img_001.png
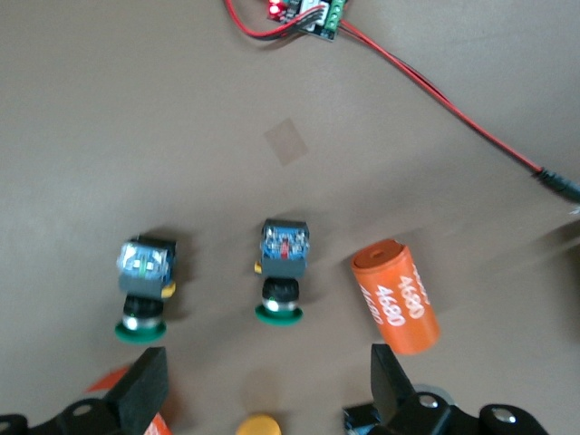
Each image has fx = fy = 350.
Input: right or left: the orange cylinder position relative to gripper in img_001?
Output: right
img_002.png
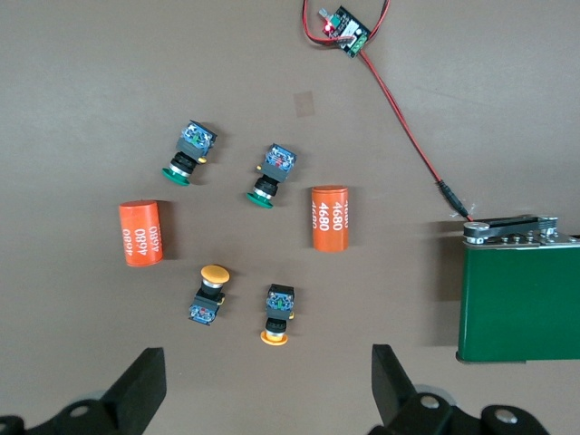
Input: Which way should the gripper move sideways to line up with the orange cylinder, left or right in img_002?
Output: left
